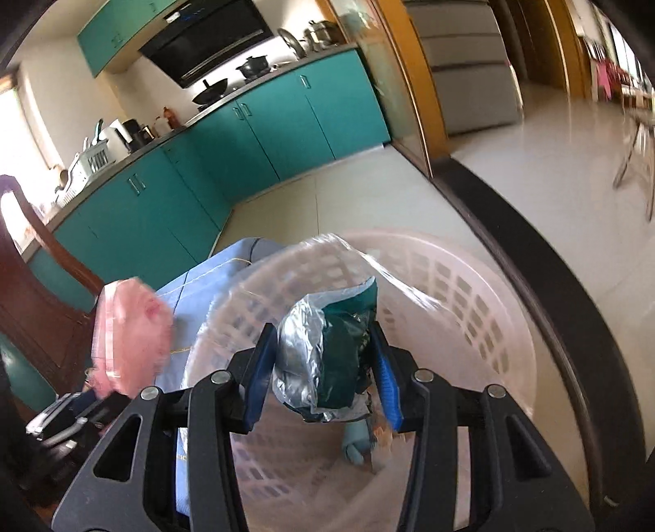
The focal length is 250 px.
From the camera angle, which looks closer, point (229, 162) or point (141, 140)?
point (141, 140)

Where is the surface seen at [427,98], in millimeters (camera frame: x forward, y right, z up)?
(939, 496, 806)

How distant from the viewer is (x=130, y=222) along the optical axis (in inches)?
33.96

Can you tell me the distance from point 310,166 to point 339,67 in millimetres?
755

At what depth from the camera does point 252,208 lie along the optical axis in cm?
174.5

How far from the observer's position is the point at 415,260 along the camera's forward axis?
0.218 m

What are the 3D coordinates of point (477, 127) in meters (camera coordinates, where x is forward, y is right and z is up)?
(1.353, 1.090, 0.985)

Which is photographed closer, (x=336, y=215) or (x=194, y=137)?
(x=336, y=215)

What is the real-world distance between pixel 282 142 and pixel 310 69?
1.820ft

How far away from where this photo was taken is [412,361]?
3.23 inches

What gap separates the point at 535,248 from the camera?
2.071ft

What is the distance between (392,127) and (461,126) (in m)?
0.504

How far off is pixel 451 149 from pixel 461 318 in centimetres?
149.9

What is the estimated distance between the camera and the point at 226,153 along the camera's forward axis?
1.573 m

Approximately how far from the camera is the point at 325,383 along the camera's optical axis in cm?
8.4

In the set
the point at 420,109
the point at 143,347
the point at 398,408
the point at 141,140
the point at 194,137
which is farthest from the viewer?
the point at 194,137

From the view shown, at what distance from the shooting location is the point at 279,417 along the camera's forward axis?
24.3cm
